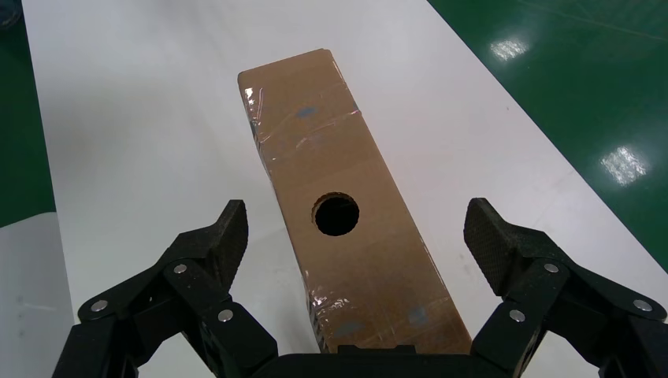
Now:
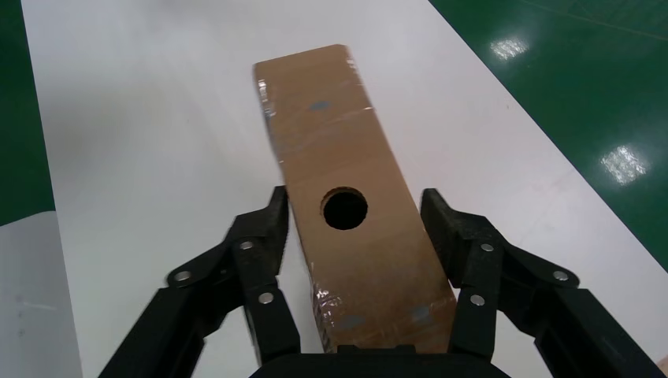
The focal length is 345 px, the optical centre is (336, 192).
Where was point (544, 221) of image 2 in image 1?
[544, 222]
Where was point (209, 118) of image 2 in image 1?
[209, 119]
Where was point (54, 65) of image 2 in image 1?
[55, 67]
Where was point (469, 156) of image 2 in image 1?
[468, 157]
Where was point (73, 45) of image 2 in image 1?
[74, 47]
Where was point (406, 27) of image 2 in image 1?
[406, 29]
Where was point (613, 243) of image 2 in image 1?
[612, 244]
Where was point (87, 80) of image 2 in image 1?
[87, 82]
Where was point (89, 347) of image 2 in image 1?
hidden
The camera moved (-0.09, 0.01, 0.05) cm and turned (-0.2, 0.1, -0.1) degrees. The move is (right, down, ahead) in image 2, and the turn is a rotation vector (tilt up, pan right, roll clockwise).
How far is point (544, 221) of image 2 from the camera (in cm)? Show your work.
In image 1: (544, 222)
Lens distortion: small
Without the rotation = (544, 222) rotated by (0.2, -0.1, 0.1) degrees = (543, 221)
Disparity in x = 543 − 544 = -1 px, too small to triangulate
Estimated depth ≈ 34.8 cm
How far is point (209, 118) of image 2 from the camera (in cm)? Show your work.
In image 1: (209, 119)
Lens distortion: small
Without the rotation = (209, 119) rotated by (0.2, -0.1, 0.1) degrees = (208, 117)
Disparity in x = 208 − 209 = -1 px, too small to triangulate
Estimated depth ≈ 40.4 cm
